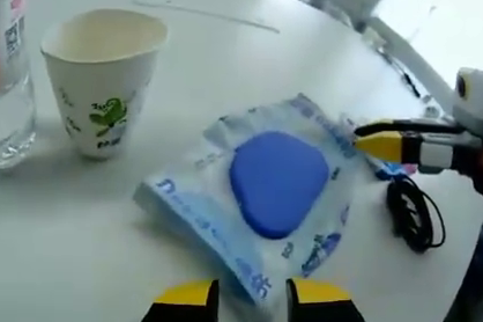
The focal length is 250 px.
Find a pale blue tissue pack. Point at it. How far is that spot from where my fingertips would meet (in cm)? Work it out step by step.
Where the fingertips would meet: at (239, 271), depth: about 12.4 cm
Pale blue tissue pack: at (191, 197), depth: about 14.4 cm
Forward = object depth - fingertip depth = 14.4 - 12.4 = 2.0 cm
Right of the fingertips: about -2.9 cm
Down from the fingertips: about -3.8 cm
Straight-line distance = sqrt(forward^2 + right^2 + down^2) = sqrt(2.0^2 + (-2.9)^2 + (-3.8)^2) = 5.2 cm
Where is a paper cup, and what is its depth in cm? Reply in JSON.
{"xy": [101, 53], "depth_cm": 12.6}
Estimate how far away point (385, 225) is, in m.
0.232
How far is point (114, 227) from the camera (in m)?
0.127
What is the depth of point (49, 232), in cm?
10.6
